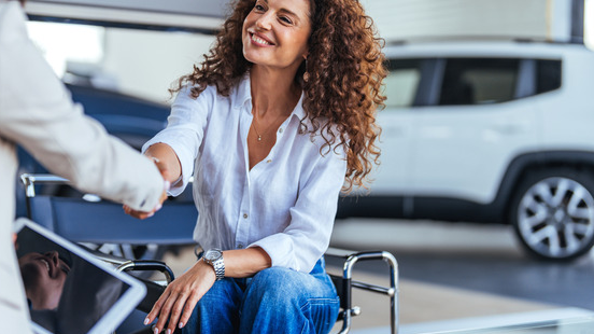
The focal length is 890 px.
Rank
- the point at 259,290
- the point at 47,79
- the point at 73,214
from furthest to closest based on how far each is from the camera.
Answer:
1. the point at 73,214
2. the point at 259,290
3. the point at 47,79

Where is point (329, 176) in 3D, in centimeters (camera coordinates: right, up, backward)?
(7, -2, -193)

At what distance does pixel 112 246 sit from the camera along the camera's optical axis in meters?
2.64

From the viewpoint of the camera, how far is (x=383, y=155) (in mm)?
5730

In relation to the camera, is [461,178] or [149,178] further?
[461,178]

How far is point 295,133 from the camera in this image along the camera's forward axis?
197 centimetres

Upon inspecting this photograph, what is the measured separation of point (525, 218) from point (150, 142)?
13.3 ft

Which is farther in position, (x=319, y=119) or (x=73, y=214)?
(x=73, y=214)

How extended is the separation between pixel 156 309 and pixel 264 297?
0.71 ft

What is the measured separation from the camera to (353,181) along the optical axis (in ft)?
6.81

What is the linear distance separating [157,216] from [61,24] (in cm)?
80

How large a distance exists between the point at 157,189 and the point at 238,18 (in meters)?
1.05

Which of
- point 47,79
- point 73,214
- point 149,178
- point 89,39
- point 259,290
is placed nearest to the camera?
point 47,79

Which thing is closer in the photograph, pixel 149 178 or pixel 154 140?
pixel 149 178

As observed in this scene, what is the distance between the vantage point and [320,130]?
1.96 m

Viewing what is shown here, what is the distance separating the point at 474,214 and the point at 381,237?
133 cm

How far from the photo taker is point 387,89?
19.0 ft

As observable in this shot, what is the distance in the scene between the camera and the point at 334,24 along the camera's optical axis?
6.52ft

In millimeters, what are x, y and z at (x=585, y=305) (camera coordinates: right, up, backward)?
(1338, -641, -4171)

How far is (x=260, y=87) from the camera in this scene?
6.75 feet

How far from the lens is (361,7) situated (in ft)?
6.80

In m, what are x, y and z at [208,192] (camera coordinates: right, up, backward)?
(-0.20, -0.06, -1.98)

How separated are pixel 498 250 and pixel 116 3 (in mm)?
4066
